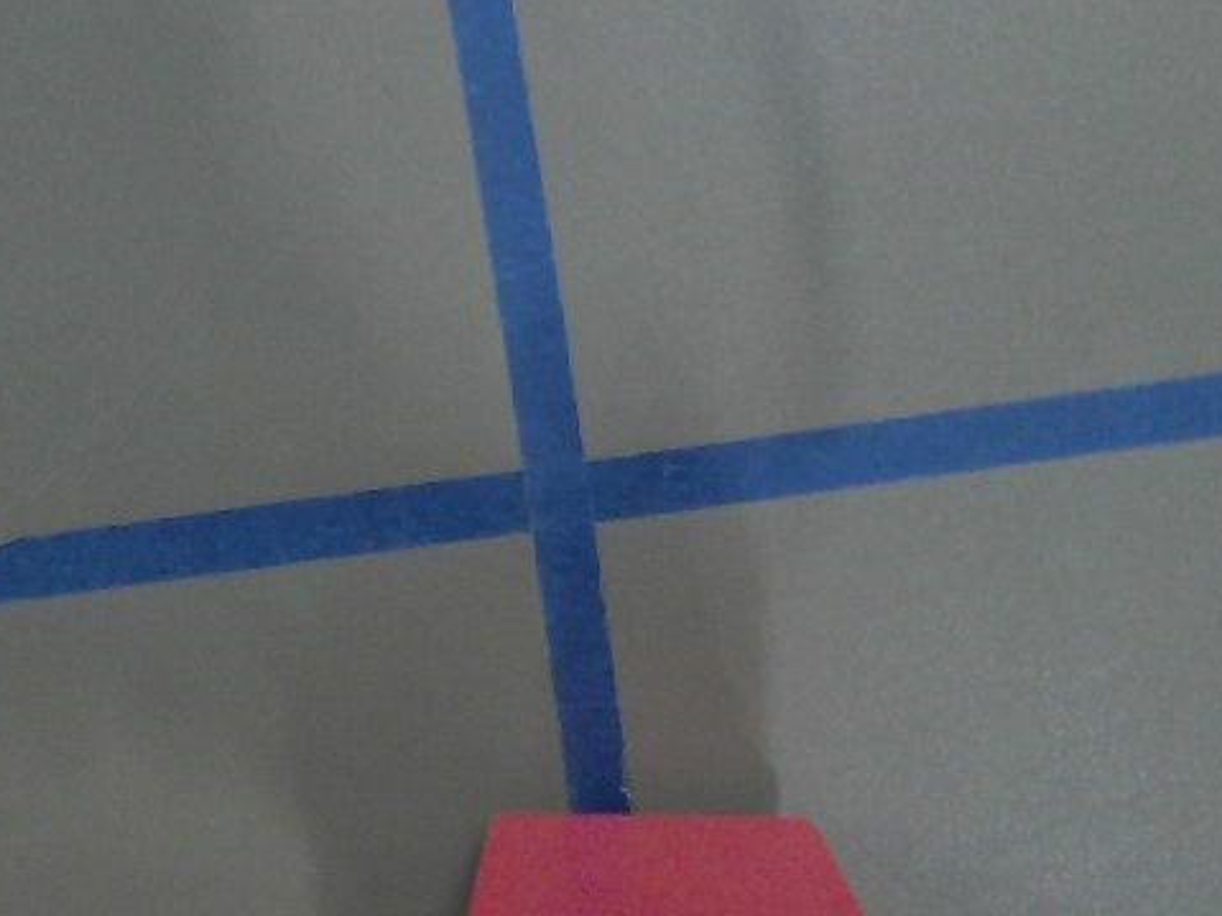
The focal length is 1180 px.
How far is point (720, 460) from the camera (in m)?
0.19
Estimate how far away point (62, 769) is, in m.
0.19
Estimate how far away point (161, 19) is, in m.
0.19
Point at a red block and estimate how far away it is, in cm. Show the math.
Location: (679, 899)
Edge pixels: (470, 905), (863, 905)
Apparent span = 863 − 470 = 393 px
Physical span ≈ 5.1 cm
Depth = focal length × physical span ÷ apparent span = 1180 × 5.1 ÷ 393 = 15.3 cm
